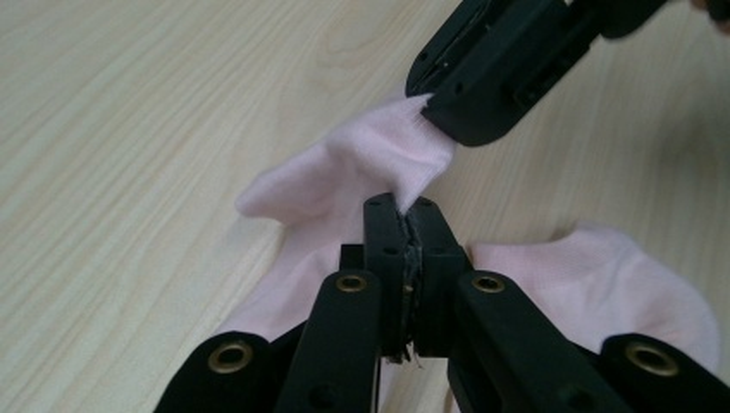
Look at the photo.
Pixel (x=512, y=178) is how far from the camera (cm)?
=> 18.3
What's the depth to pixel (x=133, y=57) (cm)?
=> 21.9
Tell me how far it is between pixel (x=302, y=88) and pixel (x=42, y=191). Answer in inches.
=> 5.4
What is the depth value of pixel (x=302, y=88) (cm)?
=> 20.8
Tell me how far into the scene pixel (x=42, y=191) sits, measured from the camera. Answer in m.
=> 0.176
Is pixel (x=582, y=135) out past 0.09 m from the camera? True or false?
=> True
